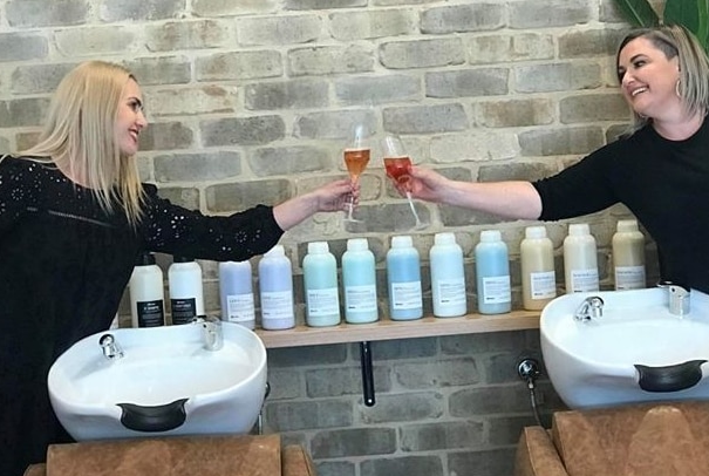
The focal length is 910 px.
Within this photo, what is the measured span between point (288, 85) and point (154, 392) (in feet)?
2.68

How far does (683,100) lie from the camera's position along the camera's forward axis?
1.90 meters

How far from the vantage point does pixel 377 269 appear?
7.37 ft

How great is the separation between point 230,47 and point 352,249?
57cm

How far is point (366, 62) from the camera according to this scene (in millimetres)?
2207

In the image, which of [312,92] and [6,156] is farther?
[312,92]

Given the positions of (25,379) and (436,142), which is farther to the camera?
(436,142)

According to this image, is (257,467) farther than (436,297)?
No

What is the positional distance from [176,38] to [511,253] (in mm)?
967

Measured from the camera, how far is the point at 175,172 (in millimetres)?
2218

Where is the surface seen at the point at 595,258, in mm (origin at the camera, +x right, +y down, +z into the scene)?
(578, 49, 2166)

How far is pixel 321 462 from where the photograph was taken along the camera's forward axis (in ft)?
7.46

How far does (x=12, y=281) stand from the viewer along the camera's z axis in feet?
5.91

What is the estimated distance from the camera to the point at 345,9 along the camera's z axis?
2.20 meters

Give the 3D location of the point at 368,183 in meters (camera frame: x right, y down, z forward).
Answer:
(0.03, -0.13, 2.23)

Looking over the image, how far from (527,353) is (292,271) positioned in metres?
0.62

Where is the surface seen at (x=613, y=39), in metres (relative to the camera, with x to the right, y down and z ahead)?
(0.64, -0.49, 2.22)

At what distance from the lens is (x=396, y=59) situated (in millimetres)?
2207

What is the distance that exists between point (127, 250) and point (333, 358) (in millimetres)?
616

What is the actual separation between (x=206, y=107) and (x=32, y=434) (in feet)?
2.80

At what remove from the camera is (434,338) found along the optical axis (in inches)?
89.3
